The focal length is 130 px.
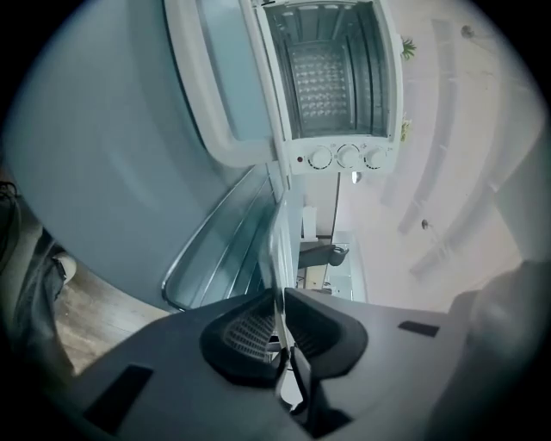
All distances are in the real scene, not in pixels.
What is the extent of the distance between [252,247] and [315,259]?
1.179 metres

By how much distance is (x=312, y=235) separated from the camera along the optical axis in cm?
108.4

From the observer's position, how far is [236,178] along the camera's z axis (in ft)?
0.433

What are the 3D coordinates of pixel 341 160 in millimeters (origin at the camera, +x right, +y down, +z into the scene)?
(136, -134, 245)

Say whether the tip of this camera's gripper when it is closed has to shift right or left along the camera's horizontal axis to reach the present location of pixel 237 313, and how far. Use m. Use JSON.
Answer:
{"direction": "left", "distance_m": 0.031}

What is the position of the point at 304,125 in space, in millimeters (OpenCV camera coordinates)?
(96, -351, 394)

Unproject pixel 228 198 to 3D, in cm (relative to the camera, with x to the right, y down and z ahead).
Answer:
(-4.8, -2.5, 12.2)

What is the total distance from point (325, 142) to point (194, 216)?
0.896ft

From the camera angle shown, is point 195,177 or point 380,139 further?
point 380,139

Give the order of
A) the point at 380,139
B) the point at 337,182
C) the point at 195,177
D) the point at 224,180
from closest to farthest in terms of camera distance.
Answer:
the point at 195,177
the point at 224,180
the point at 380,139
the point at 337,182

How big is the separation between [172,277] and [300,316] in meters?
0.089

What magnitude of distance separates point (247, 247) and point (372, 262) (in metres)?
3.826

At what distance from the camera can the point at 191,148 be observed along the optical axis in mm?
75

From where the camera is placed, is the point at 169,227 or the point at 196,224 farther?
the point at 196,224

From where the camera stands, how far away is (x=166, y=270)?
6.2 cm

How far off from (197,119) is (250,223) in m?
0.125

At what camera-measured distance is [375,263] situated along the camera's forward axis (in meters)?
2.828

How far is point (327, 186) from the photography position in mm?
830

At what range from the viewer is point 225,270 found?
11.7 centimetres

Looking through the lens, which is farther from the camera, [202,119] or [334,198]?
[334,198]

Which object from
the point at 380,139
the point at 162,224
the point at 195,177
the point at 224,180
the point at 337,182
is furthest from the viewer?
the point at 337,182

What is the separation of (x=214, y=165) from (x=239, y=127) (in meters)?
0.071

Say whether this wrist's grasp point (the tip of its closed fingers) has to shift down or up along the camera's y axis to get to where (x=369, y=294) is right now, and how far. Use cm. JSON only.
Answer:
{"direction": "down", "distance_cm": 161.1}

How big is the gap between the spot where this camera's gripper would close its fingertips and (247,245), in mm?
70

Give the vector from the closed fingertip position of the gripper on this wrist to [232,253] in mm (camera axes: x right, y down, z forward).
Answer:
(-55, -22, 18)

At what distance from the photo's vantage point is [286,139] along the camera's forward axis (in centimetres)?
24.5

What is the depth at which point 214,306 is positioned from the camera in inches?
2.72
